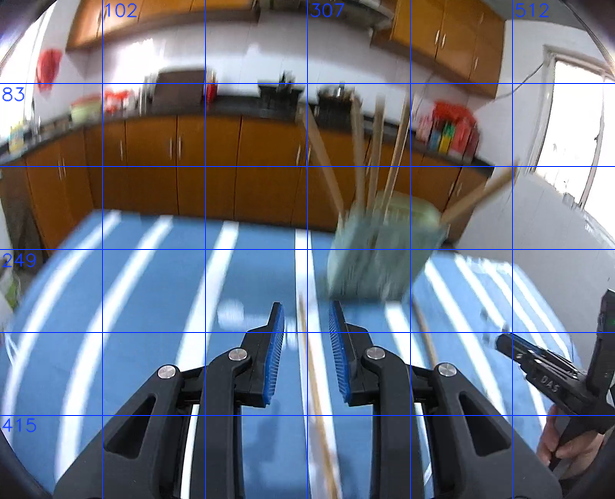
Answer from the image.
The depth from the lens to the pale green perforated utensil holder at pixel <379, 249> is 266 mm.
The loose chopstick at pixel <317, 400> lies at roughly 207 mm from the camera.
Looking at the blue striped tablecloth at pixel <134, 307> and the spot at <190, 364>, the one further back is the blue striped tablecloth at pixel <134, 307>.
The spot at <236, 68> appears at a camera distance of 1333 mm.
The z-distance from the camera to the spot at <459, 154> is 1572 mm.
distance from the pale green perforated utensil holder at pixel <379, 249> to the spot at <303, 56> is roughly 1811 mm
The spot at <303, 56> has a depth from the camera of 1343 mm.
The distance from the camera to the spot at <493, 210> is 1493 mm.
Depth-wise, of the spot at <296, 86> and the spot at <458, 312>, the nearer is the spot at <458, 312>.
